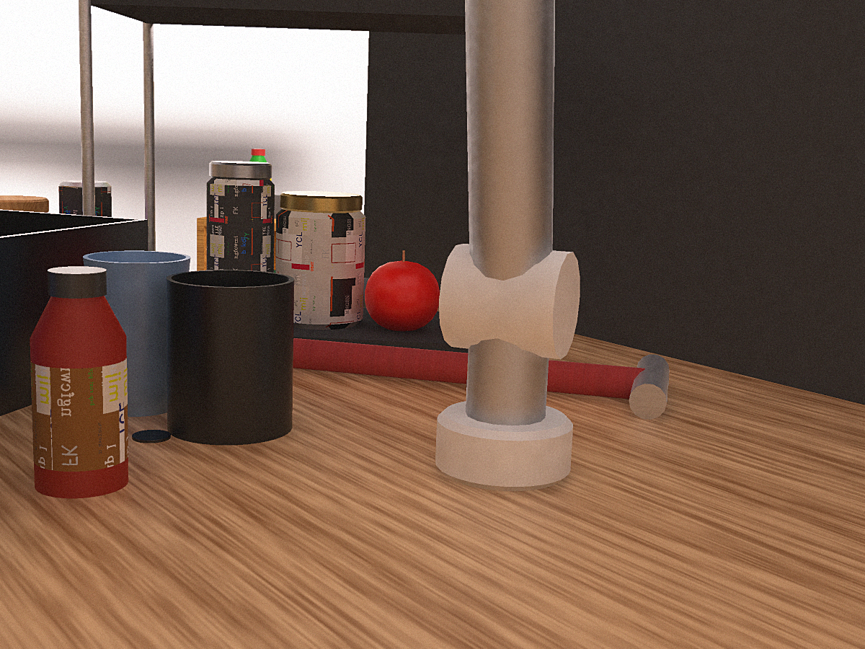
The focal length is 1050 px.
**Please report the distance between the lens and the coin at (151, 436). Answer in millimetres. Answer in JSON.**
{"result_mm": 671}

**From this vantage point, how far off is the mug at (229, 356) in millimetres? Answer in JSON.**
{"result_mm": 655}

**Would pixel (253, 428) be farther from the viewpoint than pixel (492, 135)? Answer in JSON.**
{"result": true}

**How much distance separates the camera from the jar at (240, 216) in millimetres? Answer in JSON.**
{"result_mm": 964}

**How far is pixel (779, 242) from me, looking through this camera in millimetres? Answer in JSON.**
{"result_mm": 884}

